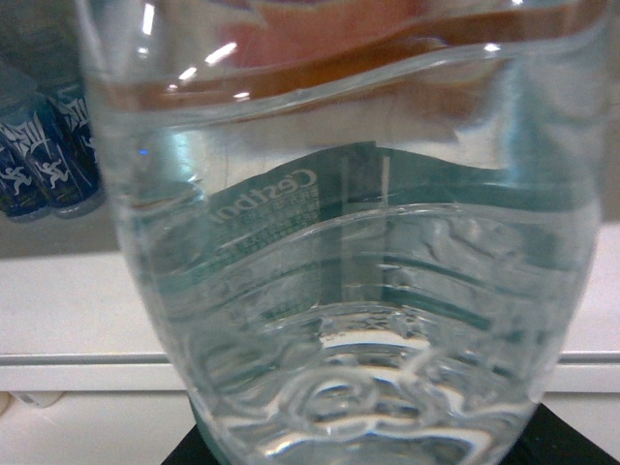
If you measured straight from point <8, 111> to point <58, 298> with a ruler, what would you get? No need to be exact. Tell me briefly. Approximately 21cm.
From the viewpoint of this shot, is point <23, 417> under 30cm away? No
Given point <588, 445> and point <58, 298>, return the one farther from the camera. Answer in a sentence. That's point <58, 298>.
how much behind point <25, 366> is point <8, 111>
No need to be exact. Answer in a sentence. I'd say 7cm.
